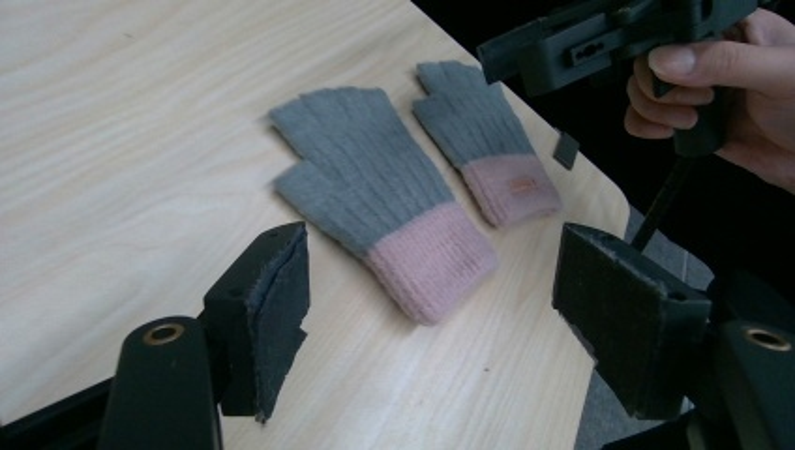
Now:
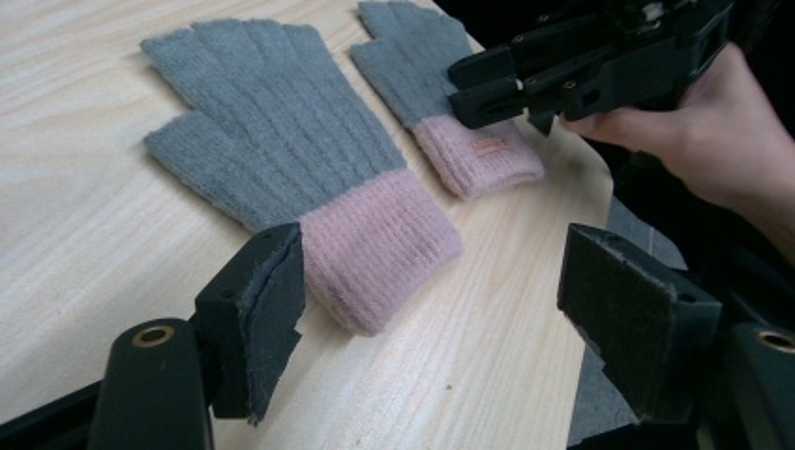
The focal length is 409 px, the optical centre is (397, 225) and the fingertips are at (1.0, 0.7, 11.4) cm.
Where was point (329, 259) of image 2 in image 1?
[402, 269]
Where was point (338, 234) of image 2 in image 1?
[408, 251]
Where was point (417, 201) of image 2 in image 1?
[463, 227]
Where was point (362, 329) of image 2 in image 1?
[426, 320]
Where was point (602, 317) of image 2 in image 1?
[595, 316]
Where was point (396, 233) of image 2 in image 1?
[448, 251]
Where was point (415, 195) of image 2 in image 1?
[461, 223]
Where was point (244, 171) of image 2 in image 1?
[341, 204]
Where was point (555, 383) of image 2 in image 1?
[571, 375]
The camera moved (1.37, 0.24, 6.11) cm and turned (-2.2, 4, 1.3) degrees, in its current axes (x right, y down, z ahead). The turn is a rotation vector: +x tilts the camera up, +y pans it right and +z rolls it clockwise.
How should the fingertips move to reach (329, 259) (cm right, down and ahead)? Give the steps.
In image 1: (402, 269)
Lens distortion: small
Corrected for the turn = (402, 269) rotated by (2.2, -4, -1.3) degrees = (374, 253)
Disparity in x = 374 − 329 = 45 px
Pixels from centre = 374 − 397 = -23 px
Depth = (focal length × move right − pixels from centre × move ahead) / disparity = (409 × 1.37 − (-23) × 6.11) / 45 = (560.33 − (-140.53)) / 45 = 700.86 / 45 = 15.6 cm
Right of the camera = (x − centre x) × depth / focal length = (329 − 397) × 15.6 / 409 = -2.6 cm
Down from the camera = (y − centre y) × depth / focal length = (259 − 225) × 15.6 / 409 = 1.3 cm
From the fingertips = (right, down, depth) − fingertips = (-2.6, 1.3, 15.6) − (1.0, 0.7, 11.4) = (-3.6, 0.6, 4.2) cm
Between the fingers? no
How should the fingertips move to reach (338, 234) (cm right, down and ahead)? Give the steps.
In image 1: (408, 251)
Lens distortion: small
Corrected for the turn = (408, 251) rotated by (2.2, -4, -1.3) degrees = (380, 235)
Disparity in x = 380 − 338 = 42 px
Pixels from centre = 380 − 397 = -17 px
Depth = (focal length × move right − pixels from centre × move ahead) / disparity = (409 × 1.37 − (-17) × 6.11) / 42 = (560.33 − (-103.87)) / 42 = 664.2 / 42 = 15.8 cm
Right of the camera = (x − centre x) × depth / focal length = (338 − 397) × 15.8 / 409 = -2.3 cm
Down from the camera = (y − centre y) × depth / focal length = (234 − 225) × 15.8 / 409 = 0.3 cm
From the fingertips = (right, down, depth) − fingertips = (-2.3, 0.3, 15.8) − (1.0, 0.7, 11.4) = (-3.3, -0.4, 4.4) cm
Between the fingers? no
